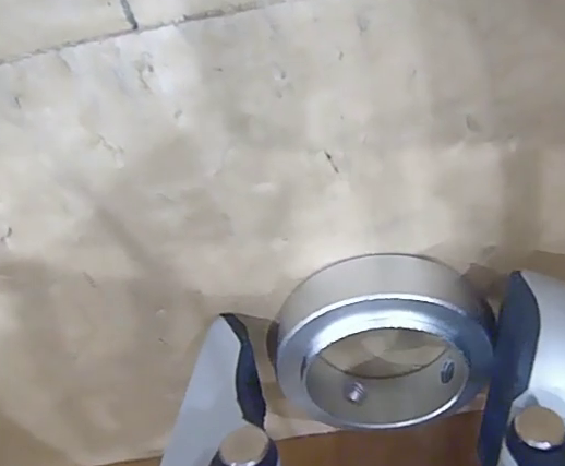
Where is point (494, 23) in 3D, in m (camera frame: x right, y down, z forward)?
(0.033, -0.033, 0.083)

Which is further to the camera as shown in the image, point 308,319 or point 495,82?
point 308,319

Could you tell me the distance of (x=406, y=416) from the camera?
12.3 cm

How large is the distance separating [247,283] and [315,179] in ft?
0.101

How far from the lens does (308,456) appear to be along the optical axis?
156 millimetres

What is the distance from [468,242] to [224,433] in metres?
0.061

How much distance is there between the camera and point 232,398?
0.098 metres

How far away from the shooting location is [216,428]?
93 mm

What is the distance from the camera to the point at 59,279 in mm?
124

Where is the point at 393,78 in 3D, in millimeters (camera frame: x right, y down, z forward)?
(18, -25, 90)

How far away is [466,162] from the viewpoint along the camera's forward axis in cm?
9.9

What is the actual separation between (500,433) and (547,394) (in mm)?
11

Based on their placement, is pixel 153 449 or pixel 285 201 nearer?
pixel 285 201

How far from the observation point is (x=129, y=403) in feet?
0.496

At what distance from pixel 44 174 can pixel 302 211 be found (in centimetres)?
4.6

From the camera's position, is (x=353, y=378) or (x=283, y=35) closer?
(x=283, y=35)

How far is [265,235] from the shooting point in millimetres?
113
